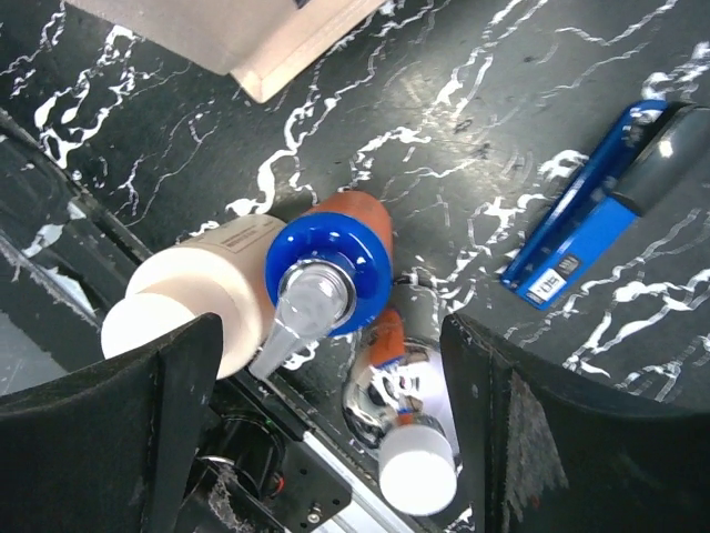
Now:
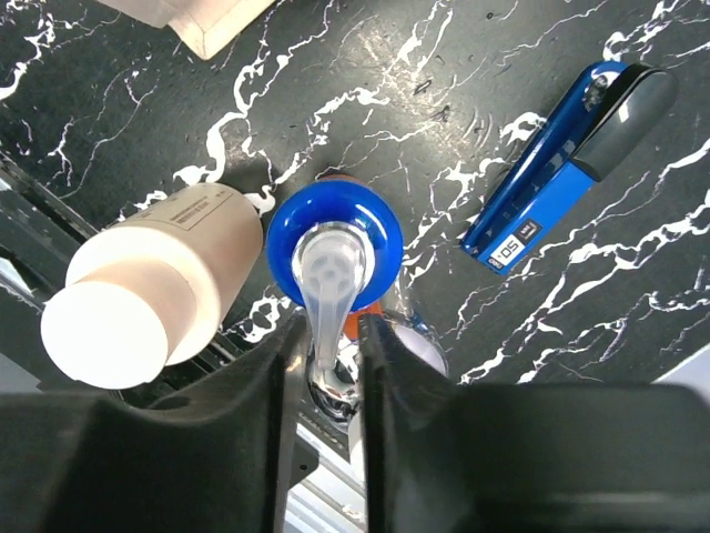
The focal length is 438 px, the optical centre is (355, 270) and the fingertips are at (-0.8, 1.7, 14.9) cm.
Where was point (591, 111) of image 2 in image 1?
[634, 148]
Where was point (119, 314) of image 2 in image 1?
[169, 324]
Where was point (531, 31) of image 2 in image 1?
[570, 73]
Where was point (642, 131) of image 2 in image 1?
[686, 166]
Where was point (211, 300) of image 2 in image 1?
[253, 319]
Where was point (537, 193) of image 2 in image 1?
[577, 229]
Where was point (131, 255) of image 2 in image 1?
[184, 273]
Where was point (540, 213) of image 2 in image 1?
[580, 248]
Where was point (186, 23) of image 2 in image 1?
[246, 72]
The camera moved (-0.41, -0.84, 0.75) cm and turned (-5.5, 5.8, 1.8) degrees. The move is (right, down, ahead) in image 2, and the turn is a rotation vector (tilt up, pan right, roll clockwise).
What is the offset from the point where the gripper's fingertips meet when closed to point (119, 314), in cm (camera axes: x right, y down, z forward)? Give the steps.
Same point in image 1: (169, 324)
Lens distortion: small
With the camera's turn undone = (169, 324) rotated by (5.5, -5.8, -1.8) degrees = (117, 290)
Shift in y = 290 - 314 = -24 px
Pixels from centre = 290 - 270 = 20 px
Depth = (focal length · move down - pixels from centre · move ahead) / shift = (438 · (-0.84) - 20 · 0.75) / (-24) = (-367.92 - 15) / (-24) = -382.92 / (-24) = 16.0 cm
Right of the camera = (x - centre x) · depth / focal length = (119 - 355) · 16.0 / 438 = -8.6 cm
Down from the camera = (y - centre y) · depth / focal length = (314 - 270) · 16.0 / 438 = 1.6 cm
From the fingertips = (right, down, depth) - fingertips = (-8.6, 1.6, 16.0) - (-0.8, 1.7, 14.9) = (-7.8, -0.1, 1.1) cm
Would closing now pinch that exact spot? no
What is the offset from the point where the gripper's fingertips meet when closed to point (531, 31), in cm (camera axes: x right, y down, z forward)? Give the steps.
Same point in image 1: (570, 73)
Lens distortion: small
With the camera's turn undone = (570, 73) rotated by (5.5, -5.8, -1.8) degrees = (520, 24)
Shift in x = 520 - 531 = -11 px
Pixels from centre = 520 - 355 = 165 px
Depth = (focal length · move right - pixels from centre · move ahead) / shift = (438 · (-0.41) - 165 · 0.75) / (-11) = (-179.58 - 123.75) / (-11) = -303.33 / (-11) = 27.6 cm
Right of the camera ≈ 11.3 cm
Down from the camera ≈ -15.3 cm
From the fingertips = (right, down, depth) - fingertips = (11.3, -15.3, 27.6) - (-0.8, 1.7, 14.9) = (12.1, -17.0, 12.7) cm
Would closing now pinch that exact spot? no
